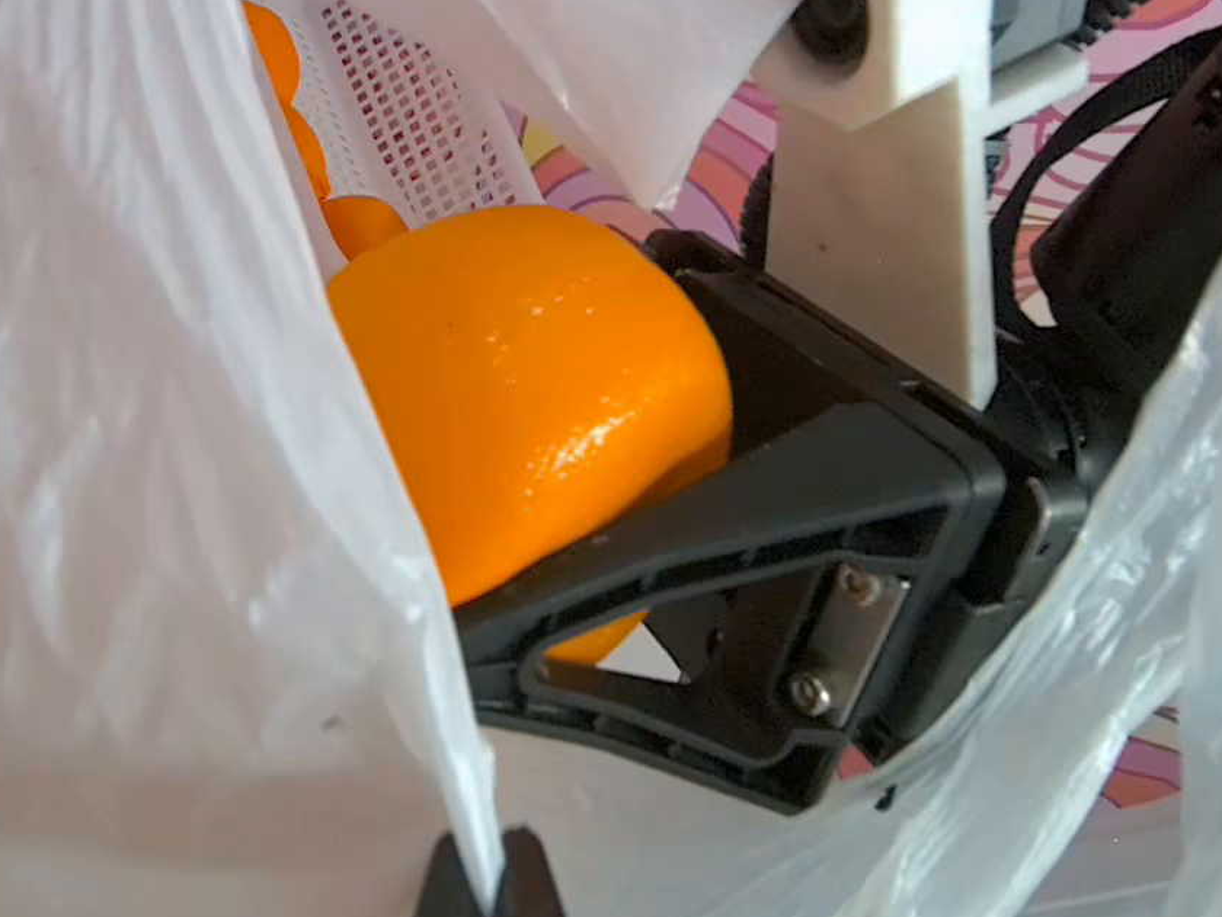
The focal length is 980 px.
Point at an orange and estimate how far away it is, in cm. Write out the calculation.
Pixel: (533, 347)
Edges: (478, 213), (604, 526)
Size in pixels = √((604 - 478)² + (526 - 213)²) = 337 px
Actual size ≈ 4.6 cm
Distance from the camera = focal length · actual size / size in pixels = 980 · 4.6 / 337 = 13.4 cm
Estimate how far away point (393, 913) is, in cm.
9.4
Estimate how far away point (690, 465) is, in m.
0.147
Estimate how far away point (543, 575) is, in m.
0.132
